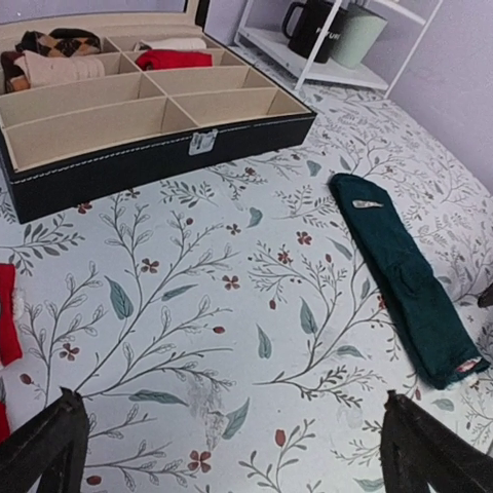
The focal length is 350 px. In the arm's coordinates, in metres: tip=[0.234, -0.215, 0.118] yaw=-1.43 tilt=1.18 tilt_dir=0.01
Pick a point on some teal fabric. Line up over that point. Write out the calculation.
Teal fabric: pixel (437, 343)
Where the gripper would land: (174, 453)
Error right in the image ≈ 0.223 m
Error up in the image ≈ 0.085 m
Image right, in the arm's axes = (cos(yaw), sin(yaw)) = (cos(-1.43), sin(-1.43)) = (0.140, -0.990)
Image up, in the arm's axes = (-sin(yaw), cos(yaw)) = (0.990, 0.140)
Move = error right × image right + error up × image up = 0.223 × (0.140, -0.990) + 0.085 × (0.990, 0.140) = (0.115, -0.209) m
Target = tip + move = (0.234, -0.215) + (0.115, -0.209) = (0.349, -0.424) m
Length of the move = √(0.115² + (-0.209)²) = 0.239 m
Lined up to begin with (within 0.02 m)? 0.239 ≥ 0.02, so no
